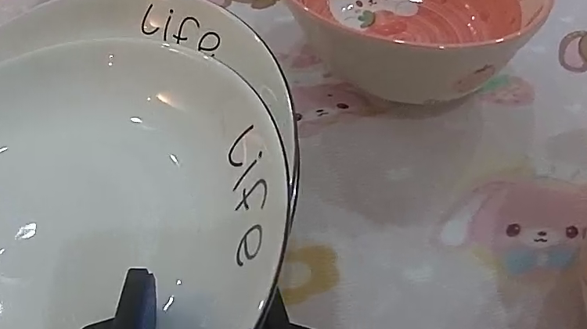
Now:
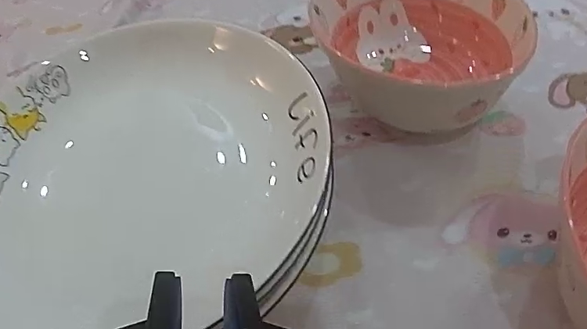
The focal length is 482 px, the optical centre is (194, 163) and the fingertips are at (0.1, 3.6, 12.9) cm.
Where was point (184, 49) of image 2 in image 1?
[114, 27]
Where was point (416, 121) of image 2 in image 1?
[405, 90]
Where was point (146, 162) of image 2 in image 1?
[75, 150]
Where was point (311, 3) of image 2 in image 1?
out of view
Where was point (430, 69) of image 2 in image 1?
[419, 24]
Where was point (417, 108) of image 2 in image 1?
[406, 74]
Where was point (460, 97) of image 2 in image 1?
[460, 61]
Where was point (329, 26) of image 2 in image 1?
out of view
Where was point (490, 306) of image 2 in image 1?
[496, 326]
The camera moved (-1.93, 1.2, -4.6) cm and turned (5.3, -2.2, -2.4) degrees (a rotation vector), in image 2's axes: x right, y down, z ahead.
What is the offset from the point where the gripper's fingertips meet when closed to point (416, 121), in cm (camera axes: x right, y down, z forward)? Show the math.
Match in image 1: (405, 90)
Lens distortion: significant, but it mostly cancels in the depth
With the camera's turn undone = (405, 90) rotated by (-5.3, 2.2, 2.4) degrees = (427, 144)
Disparity in y = 144 - 121 = 23 px
Pixels from centre = 144 - 163 = -19 px
Depth = (focal length * move down - pixels from centre * move ahead) / disparity = (482 * 1.2 - (-19) * (-4.6)) / 23 = (578.4 - 87.4) / 23 = 491 / 23 = 21.3 cm
Right of the camera ~ 10.7 cm
Down from the camera ~ -2.0 cm
From the fingertips = (right, down, depth) - fingertips = (10.7, -2.0, 21.3) - (0.1, 3.6, 12.9) = (10.6, -5.6, 8.4) cm
Would the fingertips close on that exact spot? no
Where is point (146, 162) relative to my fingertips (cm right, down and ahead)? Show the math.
Match in image 1: (75, 150)
Lens distortion: small
With the camera's turn undone = (75, 150) rotated by (-5.3, 2.2, 2.4) degrees = (94, 190)
Disparity in x = 94 - 146 = -52 px
Pixels from centre = 94 - 194 = -100 px
Depth = (focal length * move right - pixels from centre * move ahead) / disparity = (482 * (-1.93) - (-100) * (-4.6)) / (-52) = (-930.26 - 460) / (-52) = -1390.26 / (-52) = 26.7 cm
Right of the camera = (x - centre x) * depth / focal length = (146 - 194) * 26.7 / 482 = -2.7 cm
Down from the camera = (y - centre y) * depth / focal length = (162 - 163) * 26.7 / 482 = -0.1 cm
From the fingertips = (right, down, depth) - fingertips = (-2.7, -0.1, 26.7) - (0.1, 3.6, 12.9) = (-2.8, -3.7, 13.8) cm
Would the fingertips close on that exact spot? no
